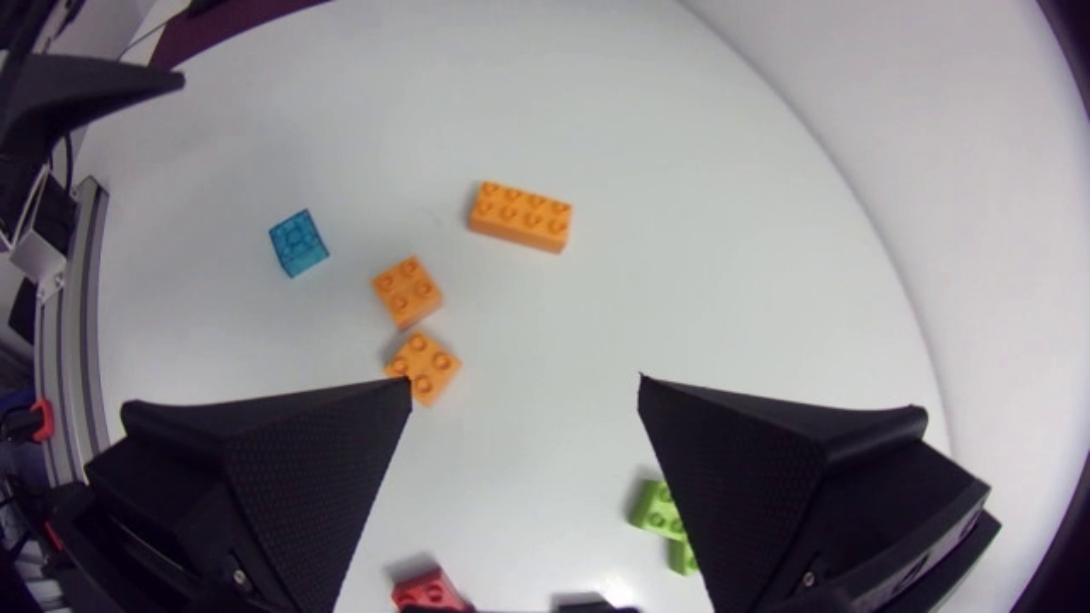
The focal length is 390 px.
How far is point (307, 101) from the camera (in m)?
0.28
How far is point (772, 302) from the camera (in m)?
0.29
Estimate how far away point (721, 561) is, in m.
0.06
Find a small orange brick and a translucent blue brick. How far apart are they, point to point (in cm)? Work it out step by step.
Small orange brick: pixel (516, 215), depth ≈ 24.4 cm
Translucent blue brick: pixel (297, 240), depth ≈ 21.1 cm
Difference in the image plane ≈ 13.9 cm
Depth difference = 24.4 - 21.1 = 3.3 cm
Distance = √(difference in the image plane² + depth difference²) = √(13.9² + 3.3²) = 14.3 cm
